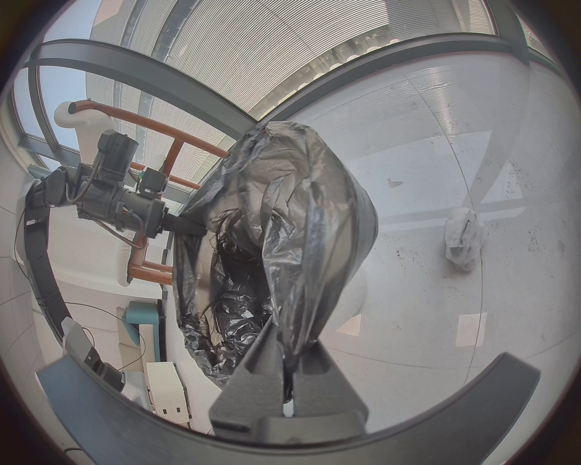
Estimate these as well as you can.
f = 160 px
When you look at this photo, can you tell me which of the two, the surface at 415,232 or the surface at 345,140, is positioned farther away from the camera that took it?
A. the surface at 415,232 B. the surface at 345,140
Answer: B
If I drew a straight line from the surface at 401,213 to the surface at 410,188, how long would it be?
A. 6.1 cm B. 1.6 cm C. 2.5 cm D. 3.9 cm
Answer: A
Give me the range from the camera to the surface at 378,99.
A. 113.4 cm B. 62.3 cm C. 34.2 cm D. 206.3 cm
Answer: C
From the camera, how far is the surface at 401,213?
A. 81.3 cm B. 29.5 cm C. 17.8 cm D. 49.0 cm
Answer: B
